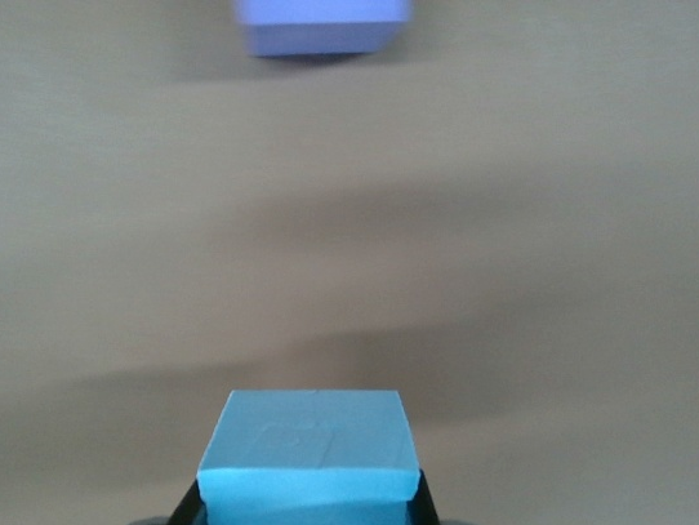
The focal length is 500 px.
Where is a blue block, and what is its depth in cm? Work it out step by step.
Pixel: (281, 26)
Endpoints: (244, 27), (401, 27)
Apparent size = 401 - 244 = 157 px
True size ~ 6.1 cm
Depth = focal length * true size / apparent size = 500 * 6.1 / 157 = 19.4 cm
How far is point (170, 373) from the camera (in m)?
0.272
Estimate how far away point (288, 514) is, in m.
0.133
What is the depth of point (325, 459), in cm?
13.5
